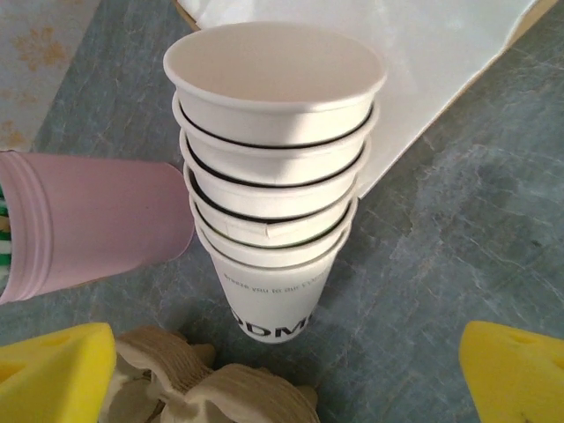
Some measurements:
I want the one farther from the camera, the spot at 417,48 or the spot at 121,301. Answer in a sentence. Out of the spot at 417,48 and the spot at 121,301, the one further from the camera is the spot at 121,301.
Are the camera and the spot at 524,391 more than 5.2 inches apart? Yes or no? No
Which is the more distant of the spot at 204,229 and the spot at 7,195? Answer in a sentence. In terms of distance to the camera, between the spot at 204,229 and the spot at 7,195 the larger belongs to the spot at 7,195.
